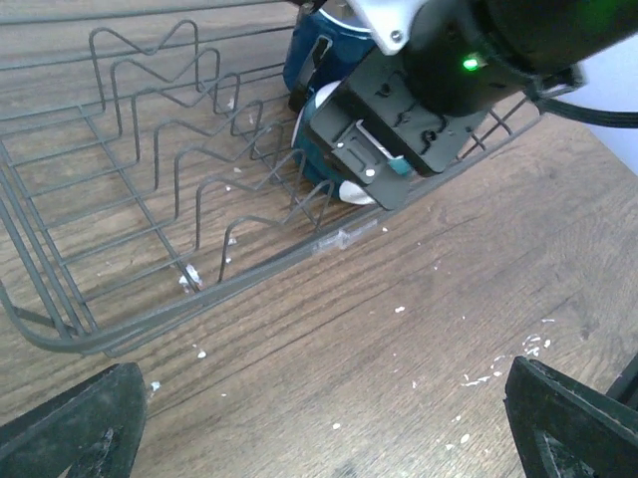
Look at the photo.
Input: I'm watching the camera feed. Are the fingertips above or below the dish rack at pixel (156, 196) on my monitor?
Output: below
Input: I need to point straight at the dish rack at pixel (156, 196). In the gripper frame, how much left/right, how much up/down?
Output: 0.135 m to the left / 0.026 m down
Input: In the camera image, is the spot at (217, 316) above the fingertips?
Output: yes
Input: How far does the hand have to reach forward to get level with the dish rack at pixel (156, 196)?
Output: 0.227 m
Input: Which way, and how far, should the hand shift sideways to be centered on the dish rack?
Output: 0.135 m to the left
